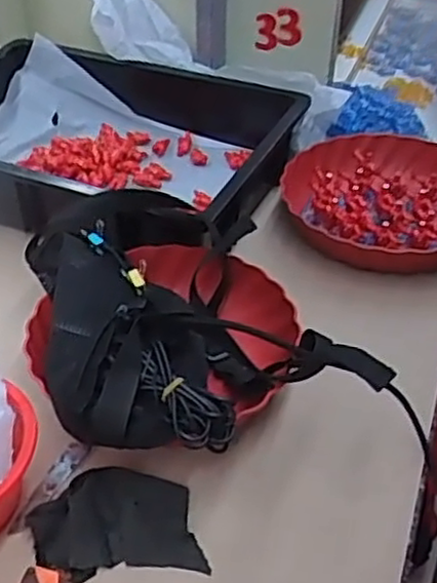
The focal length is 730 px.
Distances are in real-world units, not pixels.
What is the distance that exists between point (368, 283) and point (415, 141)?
0.815 ft

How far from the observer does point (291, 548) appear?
553 mm

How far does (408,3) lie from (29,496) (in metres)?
1.19

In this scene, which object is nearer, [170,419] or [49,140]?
[170,419]

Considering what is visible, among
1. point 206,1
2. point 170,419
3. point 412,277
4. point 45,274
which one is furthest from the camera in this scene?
point 206,1

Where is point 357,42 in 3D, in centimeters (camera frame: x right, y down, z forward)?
(22.2, -39.8, 119.7)

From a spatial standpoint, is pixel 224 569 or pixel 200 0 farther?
pixel 200 0

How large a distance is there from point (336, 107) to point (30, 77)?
42.6 cm

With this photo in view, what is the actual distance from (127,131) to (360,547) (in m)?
0.65

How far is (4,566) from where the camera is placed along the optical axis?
525mm

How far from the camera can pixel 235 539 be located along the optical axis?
1.824ft

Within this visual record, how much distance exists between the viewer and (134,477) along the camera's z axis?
1.915 ft

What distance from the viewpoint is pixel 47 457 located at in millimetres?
598

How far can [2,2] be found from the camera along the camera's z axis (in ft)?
3.46

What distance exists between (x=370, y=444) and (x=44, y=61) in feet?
2.32

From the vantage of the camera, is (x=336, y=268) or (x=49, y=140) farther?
(x=49, y=140)

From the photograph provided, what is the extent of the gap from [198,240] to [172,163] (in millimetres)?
252

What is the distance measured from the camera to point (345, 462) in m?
0.61

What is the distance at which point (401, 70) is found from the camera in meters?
1.16

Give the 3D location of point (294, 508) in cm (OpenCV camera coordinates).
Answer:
(6.1, 17.4, 57.7)

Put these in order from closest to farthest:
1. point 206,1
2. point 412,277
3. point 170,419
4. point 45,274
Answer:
point 170,419
point 45,274
point 412,277
point 206,1

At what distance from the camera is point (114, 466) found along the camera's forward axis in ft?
1.93

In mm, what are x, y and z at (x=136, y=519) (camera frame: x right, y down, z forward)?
(-63, 177, 556)
